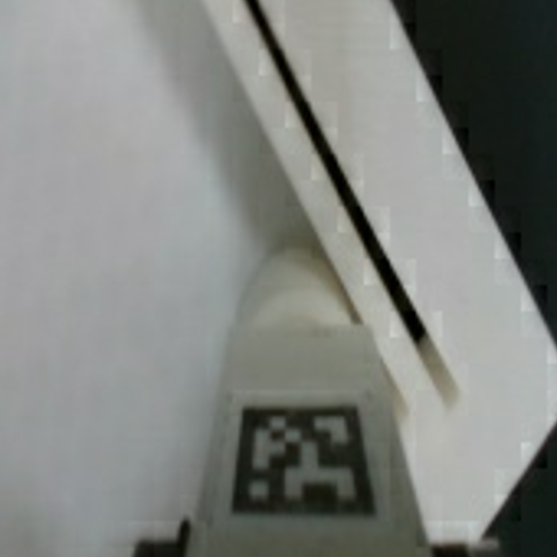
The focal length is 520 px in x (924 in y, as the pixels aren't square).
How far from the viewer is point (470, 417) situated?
12.6 centimetres

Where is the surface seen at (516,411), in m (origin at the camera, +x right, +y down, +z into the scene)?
(0.057, 0.018, 0.127)

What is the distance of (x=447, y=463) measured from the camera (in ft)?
0.419

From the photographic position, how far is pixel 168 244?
0.145 m

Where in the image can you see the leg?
(312, 437)

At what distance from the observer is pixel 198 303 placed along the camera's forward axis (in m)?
0.147

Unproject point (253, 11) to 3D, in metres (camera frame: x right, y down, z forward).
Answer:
(-0.006, -0.034, 0.117)

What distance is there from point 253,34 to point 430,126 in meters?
0.041

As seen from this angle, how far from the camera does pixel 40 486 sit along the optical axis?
6.04 inches

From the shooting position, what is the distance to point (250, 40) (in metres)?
0.114

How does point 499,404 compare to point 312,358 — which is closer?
point 312,358

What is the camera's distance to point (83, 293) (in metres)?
0.146

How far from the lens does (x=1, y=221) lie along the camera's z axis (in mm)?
143

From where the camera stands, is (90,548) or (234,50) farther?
(90,548)

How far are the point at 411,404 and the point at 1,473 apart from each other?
4.70 inches

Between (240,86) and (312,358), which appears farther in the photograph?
(240,86)
